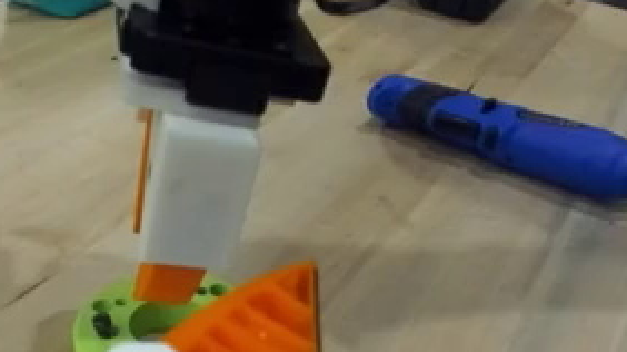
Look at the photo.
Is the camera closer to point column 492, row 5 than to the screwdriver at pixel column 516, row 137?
No
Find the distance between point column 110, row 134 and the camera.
Roughly 22.9 inches
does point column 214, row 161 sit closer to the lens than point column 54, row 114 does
Yes
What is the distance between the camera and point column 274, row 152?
Roughly 22.9 inches
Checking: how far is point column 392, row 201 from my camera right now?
Roughly 21.3 inches
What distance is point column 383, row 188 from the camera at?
Roughly 21.8 inches
